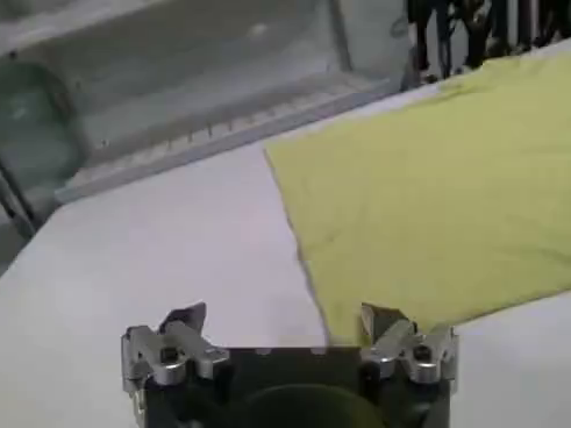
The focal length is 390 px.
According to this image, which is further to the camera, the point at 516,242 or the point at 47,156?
the point at 47,156

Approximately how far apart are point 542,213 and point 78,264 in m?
0.435

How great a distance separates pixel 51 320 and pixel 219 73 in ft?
3.526

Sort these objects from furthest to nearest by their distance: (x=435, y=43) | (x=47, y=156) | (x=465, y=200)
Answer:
1. (x=435, y=43)
2. (x=47, y=156)
3. (x=465, y=200)

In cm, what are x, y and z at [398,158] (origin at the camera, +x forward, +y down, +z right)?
(43.0, -6.0, 12.3)

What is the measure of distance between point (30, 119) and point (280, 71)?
30.06 inches

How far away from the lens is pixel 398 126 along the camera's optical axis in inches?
20.27

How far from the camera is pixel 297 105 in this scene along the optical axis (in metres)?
1.058

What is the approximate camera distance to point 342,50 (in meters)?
1.277

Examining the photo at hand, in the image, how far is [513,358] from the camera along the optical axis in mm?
194

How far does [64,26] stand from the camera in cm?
81.0

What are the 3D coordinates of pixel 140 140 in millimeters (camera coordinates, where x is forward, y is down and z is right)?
(1191, -234, -462)

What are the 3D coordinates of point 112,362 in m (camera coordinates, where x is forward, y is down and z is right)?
(0.262, 0.105, -0.123)

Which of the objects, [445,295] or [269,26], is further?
[269,26]

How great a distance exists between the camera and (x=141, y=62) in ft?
3.888

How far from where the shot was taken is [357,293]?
26.0 centimetres

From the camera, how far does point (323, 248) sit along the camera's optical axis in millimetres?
316

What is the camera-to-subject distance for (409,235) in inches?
11.82

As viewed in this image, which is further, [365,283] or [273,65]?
[273,65]

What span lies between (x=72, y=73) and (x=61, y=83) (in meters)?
0.047

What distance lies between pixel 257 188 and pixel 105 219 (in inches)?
8.61

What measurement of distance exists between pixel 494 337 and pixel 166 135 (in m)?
1.088

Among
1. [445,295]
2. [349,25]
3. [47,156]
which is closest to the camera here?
[445,295]
